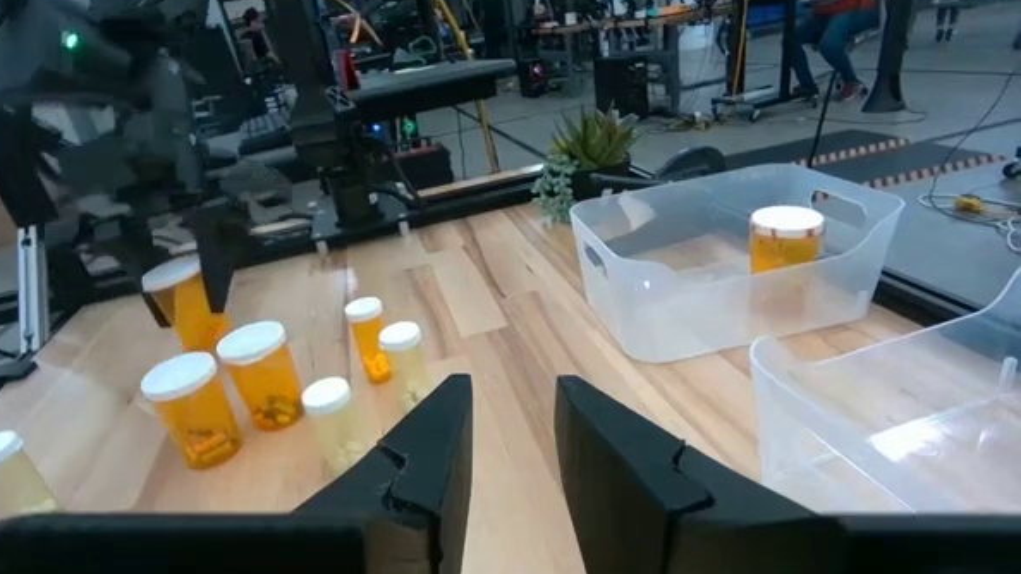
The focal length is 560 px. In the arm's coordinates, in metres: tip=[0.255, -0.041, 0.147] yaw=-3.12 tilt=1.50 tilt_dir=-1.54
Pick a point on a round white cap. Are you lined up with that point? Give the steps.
Round white cap: at (2, 444)
Where the gripper would land, going straight down: below the image
Gap right in the image: about -0.295 m
Gap up in the image: about 0.157 m
Image right, in the arm's axes = (cos(yaw), sin(yaw)) = (cos(-3.12), sin(-3.12)) = (-1.000, -0.022)
Image up, in the arm's axes = (-sin(yaw), cos(yaw)) = (0.022, -1.000)
Move = gap right * image right + gap up * image up = -0.295 * (-1.000, -0.022) + 0.157 * (0.022, -1.000) = (0.298, -0.151) m
Goal = tip + move = (0.255, -0.041) + (0.298, -0.151) = (0.553, -0.192) m
Distance to move = sqrt(0.298^2 + (-0.151)^2) = 0.334 m
Lined up (within 0.02 m)? 0.334 >= 0.02, so no
